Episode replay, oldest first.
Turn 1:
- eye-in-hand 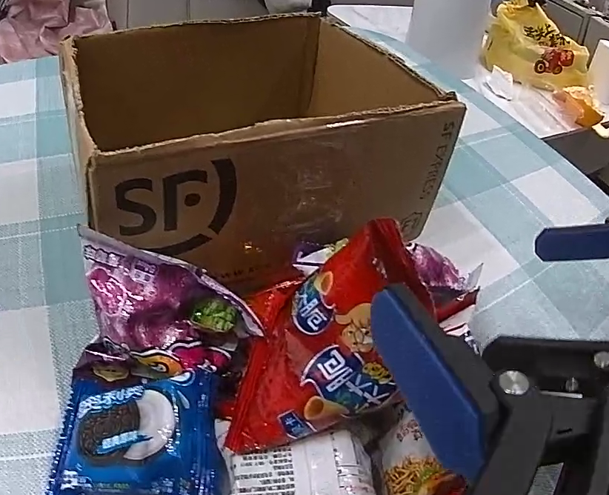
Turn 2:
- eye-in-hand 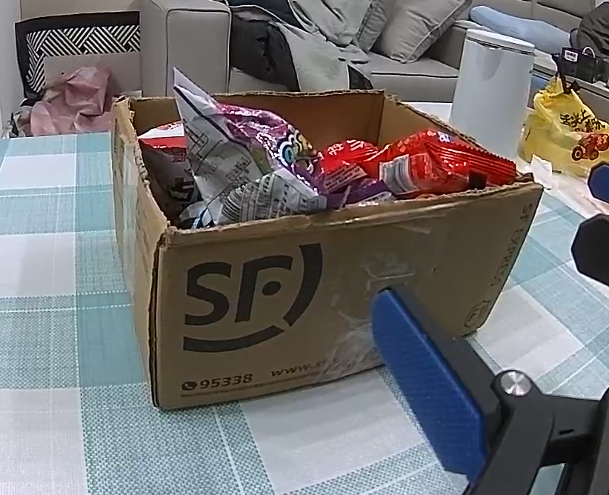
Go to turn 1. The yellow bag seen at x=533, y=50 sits 32 inches from the camera.
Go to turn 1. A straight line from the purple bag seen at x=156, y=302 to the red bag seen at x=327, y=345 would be 3 inches long.
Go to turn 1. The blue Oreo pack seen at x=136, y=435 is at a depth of 6 inches.
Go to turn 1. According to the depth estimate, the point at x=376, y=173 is 10 inches from the camera.
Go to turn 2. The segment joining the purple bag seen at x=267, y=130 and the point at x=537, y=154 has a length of 34 inches.
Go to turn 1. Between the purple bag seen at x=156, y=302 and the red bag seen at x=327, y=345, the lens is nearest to the red bag.
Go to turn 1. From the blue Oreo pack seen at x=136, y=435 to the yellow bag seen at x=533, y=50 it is 38 inches.
